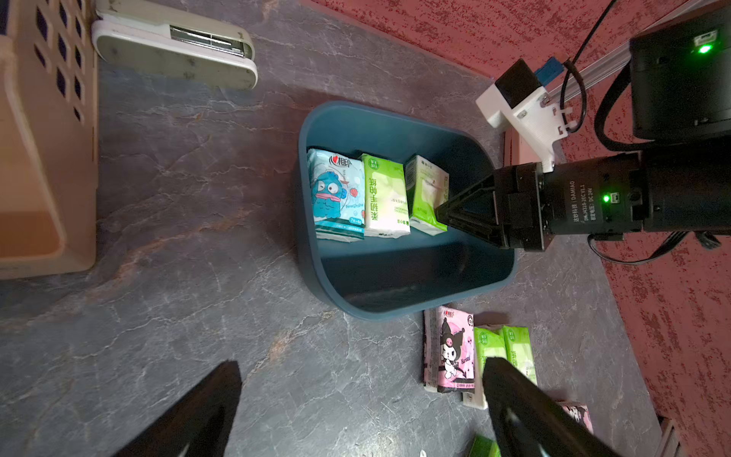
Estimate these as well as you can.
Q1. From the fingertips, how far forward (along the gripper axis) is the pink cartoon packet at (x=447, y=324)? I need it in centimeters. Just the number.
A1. 12.6

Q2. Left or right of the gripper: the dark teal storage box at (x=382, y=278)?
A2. right

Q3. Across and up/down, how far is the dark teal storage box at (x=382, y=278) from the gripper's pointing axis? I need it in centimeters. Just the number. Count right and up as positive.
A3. (+2.0, -7.3)

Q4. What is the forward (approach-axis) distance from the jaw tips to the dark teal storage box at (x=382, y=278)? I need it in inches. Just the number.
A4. 5.8

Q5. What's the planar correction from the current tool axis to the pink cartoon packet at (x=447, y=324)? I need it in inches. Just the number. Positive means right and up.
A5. (+3.4, -4.3)

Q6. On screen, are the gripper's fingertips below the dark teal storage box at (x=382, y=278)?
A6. yes

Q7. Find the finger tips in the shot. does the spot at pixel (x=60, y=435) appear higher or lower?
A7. lower

